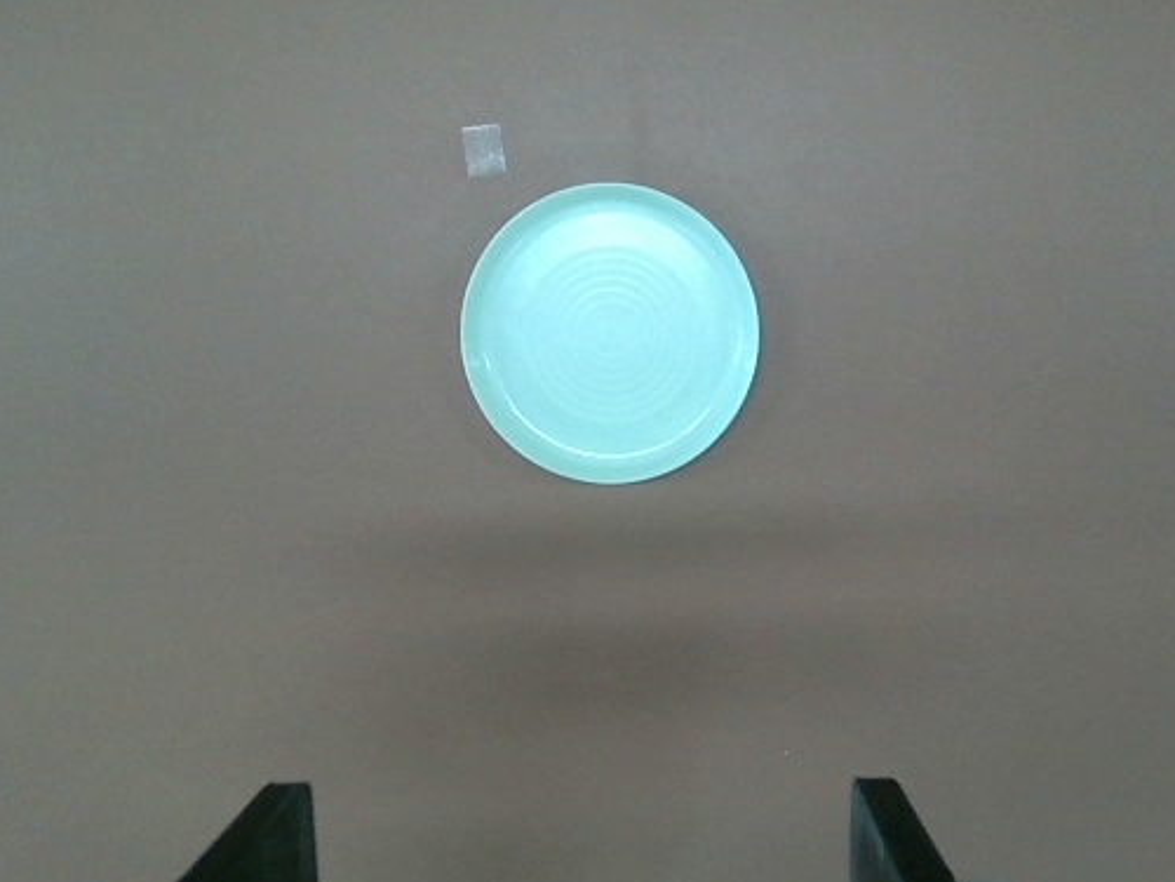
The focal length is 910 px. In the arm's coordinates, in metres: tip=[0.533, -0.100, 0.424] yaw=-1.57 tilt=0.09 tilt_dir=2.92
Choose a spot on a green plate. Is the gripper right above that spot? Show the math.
Green plate: pixel (612, 318)
Spot straight below the gripper: (639, 434)
Gap right in the picture ≈ -0.016 m
Gap up in the picture ≈ 0.074 m
Picture right, in the arm's axes = (cos(yaw), sin(yaw)) = (cos(-1.57), sin(-1.57)) = (0.001, -1.000)
Picture up, in the arm's axes = (-sin(yaw), cos(yaw)) = (1.000, 0.001)
Move = gap right × picture right + gap up × picture up = -0.016 × (0.001, -1.000) + 0.074 × (1.000, 0.001) = (0.074, 0.016) m
New position = tip + move = (0.533, -0.100) + (0.074, 0.016) = (0.607, -0.084) m
Length of the move = √(0.074² + 0.016²) = 0.076 m
Lined up (within 0.02 m)? 0.076 ≥ 0.02, so no
